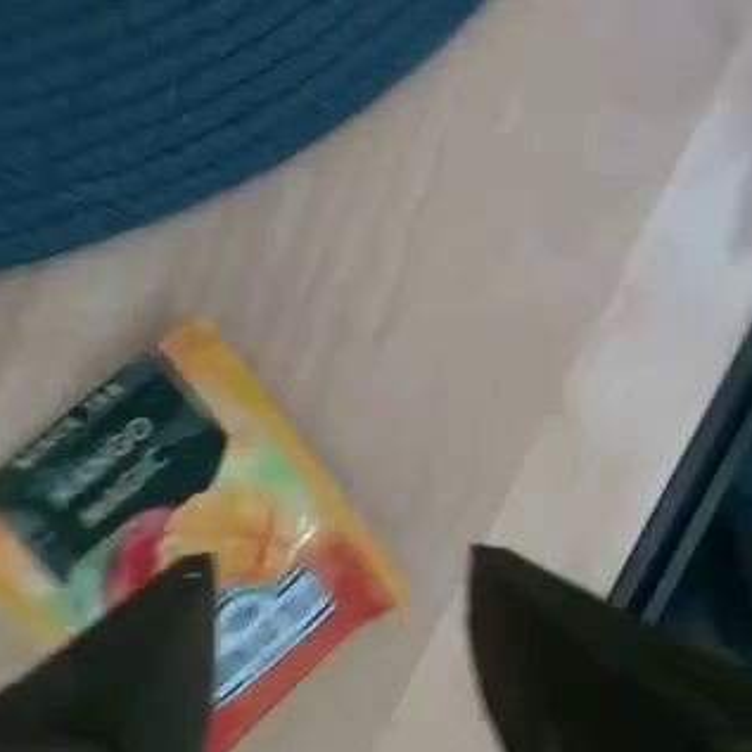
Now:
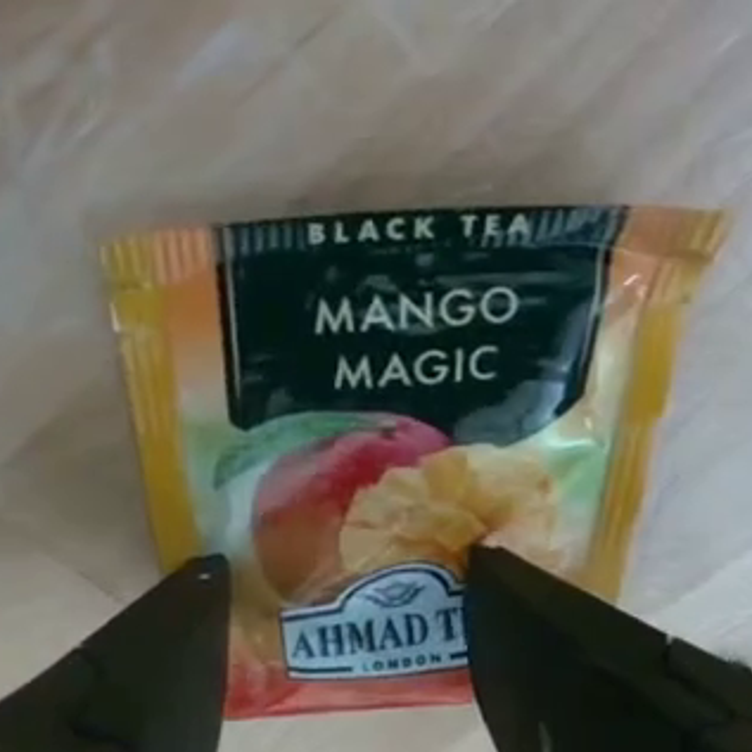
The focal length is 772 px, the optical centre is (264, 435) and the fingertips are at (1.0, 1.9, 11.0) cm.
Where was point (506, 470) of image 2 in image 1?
[226, 498]
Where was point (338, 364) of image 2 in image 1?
[81, 517]
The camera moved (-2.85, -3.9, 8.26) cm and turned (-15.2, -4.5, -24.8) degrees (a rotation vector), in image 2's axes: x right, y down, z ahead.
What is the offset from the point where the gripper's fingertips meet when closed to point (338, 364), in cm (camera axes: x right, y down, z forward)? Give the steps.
Same point in image 1: (81, 517)
Lens distortion: small
Without the rotation = (81, 517) rotated by (15.2, 4.5, 24.8) degrees = (166, 245)
Disparity in x = 166 - 338 = -172 px
Pixels from centre = 166 - 264 = -98 px
Depth = (focal length · move right - pixels from centre · move ahead) / disparity = (772 · (-2.85) - (-98) · 8.26) / (-172) = (-2200.2 - (-809.48)) / (-172) = -1390.72 / (-172) = 8.1 cm
Right of the camera = (x - centre x) · depth / focal length = (338 - 264) · 8.1 / 772 = 0.8 cm
Down from the camera = (y - centre y) · depth / focal length = (364 - 435) · 8.1 / 772 = -0.7 cm
From the fingertips = (right, down, depth) - fingertips = (0.8, -0.7, 8.1) - (1.0, 1.9, 11.0) = (-0.2, -2.6, -2.9) cm
Between the fingers? no
